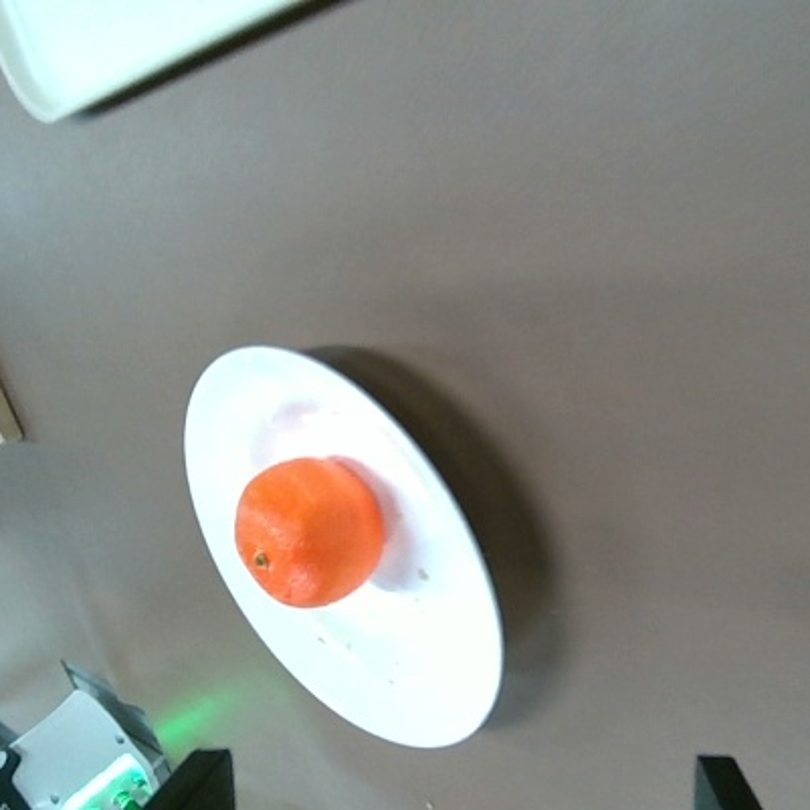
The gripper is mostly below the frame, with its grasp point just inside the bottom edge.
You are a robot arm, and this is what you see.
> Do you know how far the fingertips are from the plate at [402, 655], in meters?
0.270 meters
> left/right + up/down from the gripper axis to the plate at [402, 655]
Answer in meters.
0.052 meters to the left and 0.062 meters down
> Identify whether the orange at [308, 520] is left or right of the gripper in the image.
left
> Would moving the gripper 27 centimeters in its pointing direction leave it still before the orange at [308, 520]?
no
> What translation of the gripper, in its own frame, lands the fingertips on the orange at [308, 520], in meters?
0.084 meters to the left, 0.023 meters up and 0.194 meters forward
